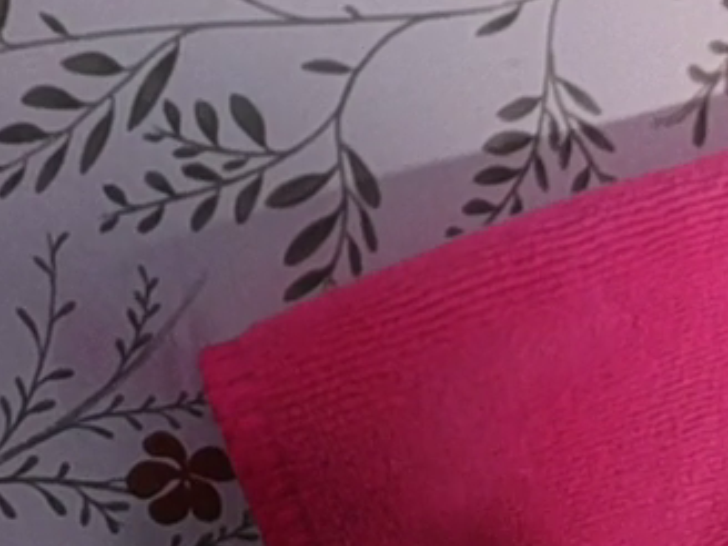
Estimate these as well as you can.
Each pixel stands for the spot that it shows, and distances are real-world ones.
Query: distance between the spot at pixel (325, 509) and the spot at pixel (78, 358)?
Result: 3.9 centimeters
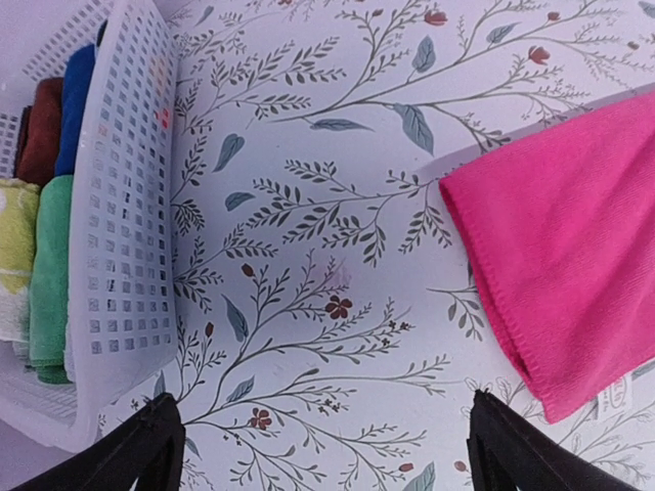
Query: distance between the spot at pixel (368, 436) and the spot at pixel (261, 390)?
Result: 7.2 centimeters
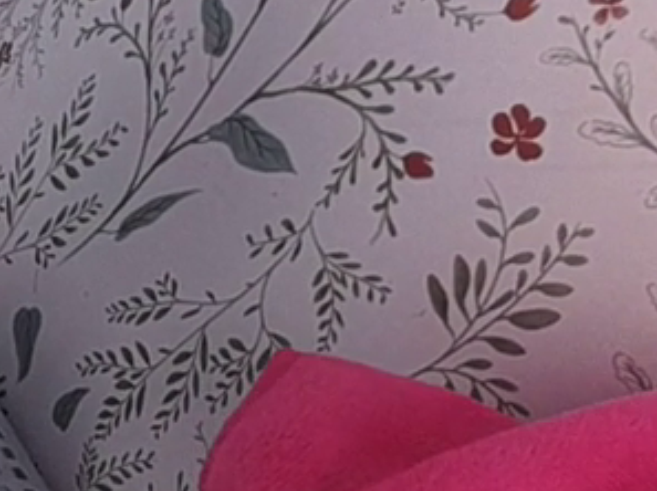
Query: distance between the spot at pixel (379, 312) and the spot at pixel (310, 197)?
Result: 4.4 centimeters
